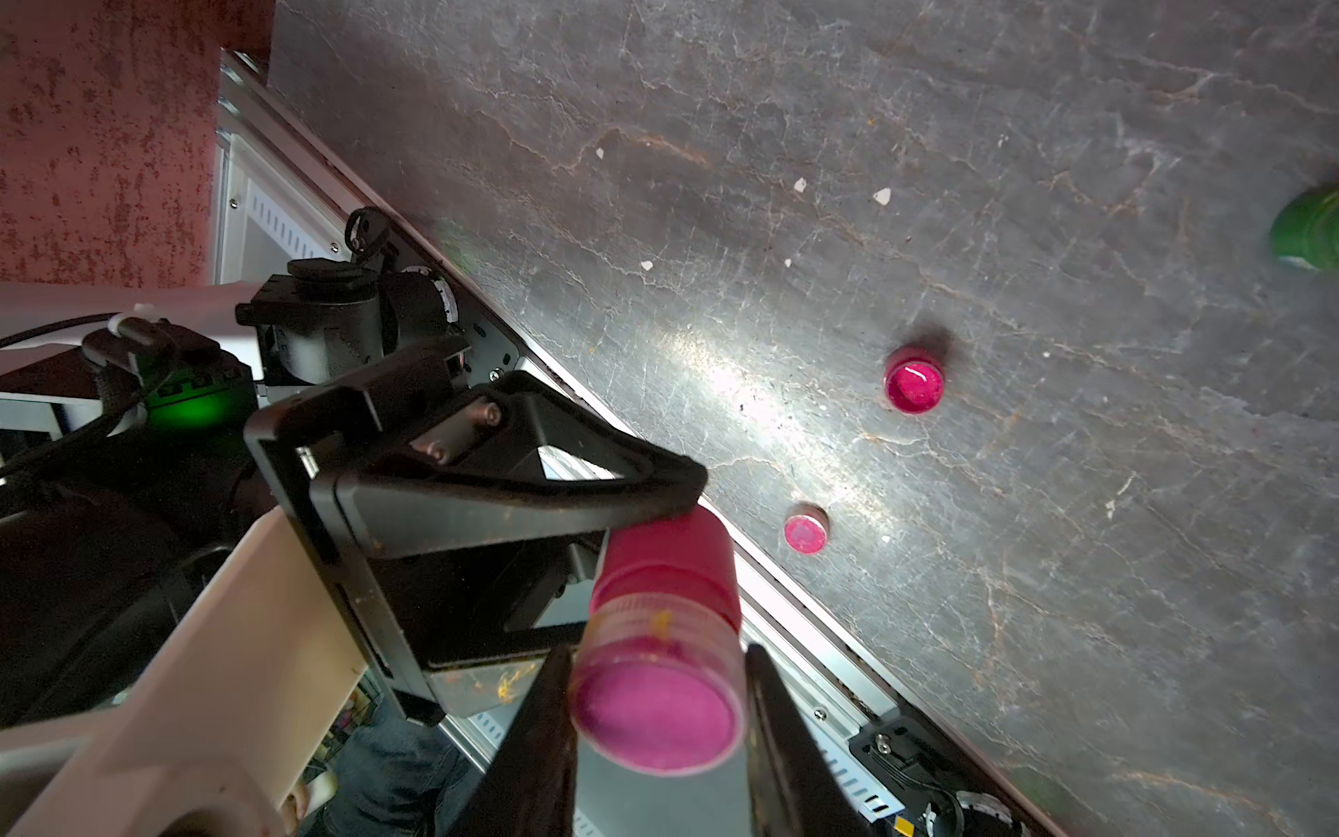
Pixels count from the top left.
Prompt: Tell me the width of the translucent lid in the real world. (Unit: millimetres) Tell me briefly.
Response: I'd put it at 31 mm.

